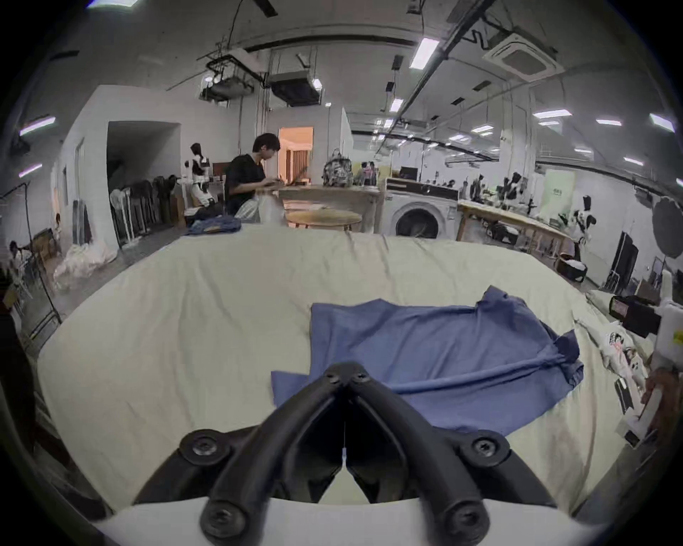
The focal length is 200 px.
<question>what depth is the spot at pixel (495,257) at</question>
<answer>about 78.5 cm</answer>
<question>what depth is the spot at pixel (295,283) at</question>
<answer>about 49.9 cm</answer>
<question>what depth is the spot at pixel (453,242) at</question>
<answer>about 94.0 cm</answer>
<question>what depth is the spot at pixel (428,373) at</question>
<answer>about 28.9 cm</answer>
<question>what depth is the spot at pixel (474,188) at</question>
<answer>about 543.0 cm</answer>
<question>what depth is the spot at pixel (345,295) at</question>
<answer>about 47.4 cm</answer>
